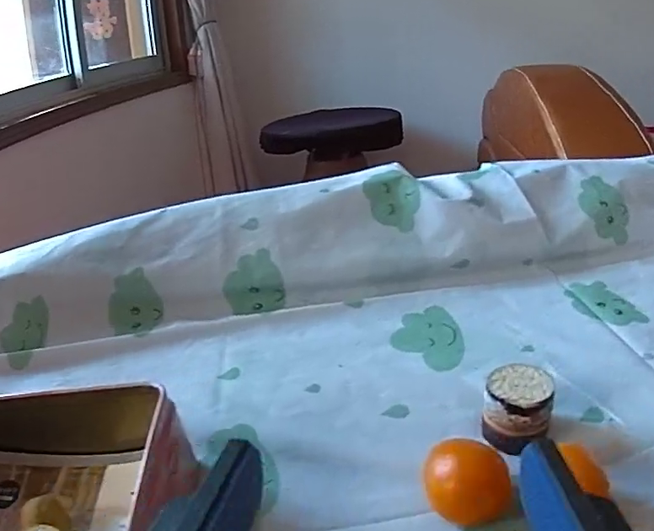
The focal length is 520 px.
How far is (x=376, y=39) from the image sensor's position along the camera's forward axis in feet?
7.471

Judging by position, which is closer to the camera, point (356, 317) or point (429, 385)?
point (429, 385)

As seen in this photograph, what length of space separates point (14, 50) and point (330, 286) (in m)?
1.557

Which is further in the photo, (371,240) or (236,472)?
(371,240)

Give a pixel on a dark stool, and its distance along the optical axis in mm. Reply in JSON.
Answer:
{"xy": [332, 134], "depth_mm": 1968}

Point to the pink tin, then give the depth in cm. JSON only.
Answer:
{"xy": [155, 416], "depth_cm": 19.4}

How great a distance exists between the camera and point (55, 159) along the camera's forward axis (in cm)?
140.3

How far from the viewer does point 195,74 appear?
2.162 meters

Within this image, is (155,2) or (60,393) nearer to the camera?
(60,393)

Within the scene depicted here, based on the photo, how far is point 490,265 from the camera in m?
0.365

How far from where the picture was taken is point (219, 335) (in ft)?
1.106

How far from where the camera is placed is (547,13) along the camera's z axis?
205.2 cm

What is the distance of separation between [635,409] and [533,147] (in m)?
1.257

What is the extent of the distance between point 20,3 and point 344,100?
155.9 centimetres

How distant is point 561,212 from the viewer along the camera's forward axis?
37.8 centimetres

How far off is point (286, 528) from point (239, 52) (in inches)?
99.58

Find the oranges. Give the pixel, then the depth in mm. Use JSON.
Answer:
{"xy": [467, 481], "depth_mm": 174}

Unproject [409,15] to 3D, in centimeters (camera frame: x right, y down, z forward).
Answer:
(35.2, -118.2, 220.0)

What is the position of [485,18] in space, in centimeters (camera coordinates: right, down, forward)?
(69.7, -117.4, 213.2)

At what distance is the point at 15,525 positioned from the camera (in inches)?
7.76
